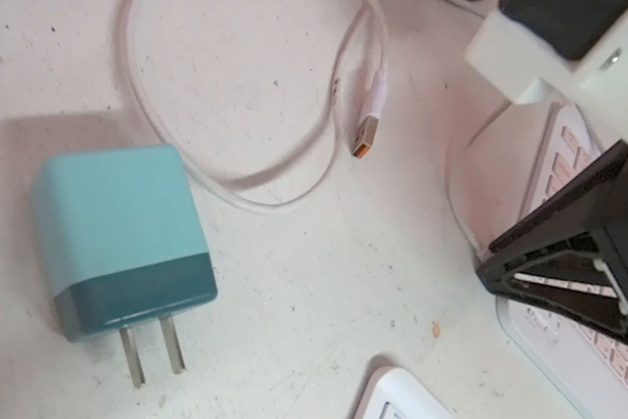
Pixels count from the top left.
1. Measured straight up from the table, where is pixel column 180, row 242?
~2.6 cm
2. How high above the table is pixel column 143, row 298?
~2.6 cm
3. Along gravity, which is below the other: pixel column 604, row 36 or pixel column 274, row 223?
pixel column 274, row 223
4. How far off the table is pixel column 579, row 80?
~7.8 cm
